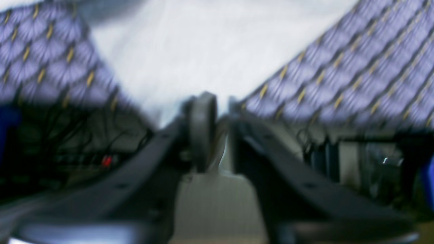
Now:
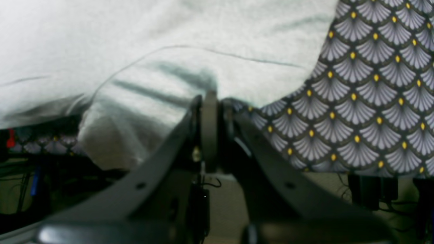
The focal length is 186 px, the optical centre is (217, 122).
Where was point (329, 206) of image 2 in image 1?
on the gripper
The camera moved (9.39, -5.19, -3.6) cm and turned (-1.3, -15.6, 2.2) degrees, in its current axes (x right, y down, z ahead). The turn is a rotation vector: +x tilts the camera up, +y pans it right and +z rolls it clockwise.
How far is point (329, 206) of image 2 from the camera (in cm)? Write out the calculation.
Match in image 1: it moves with the camera, so can't triangulate
Depth ≈ 5.0 cm
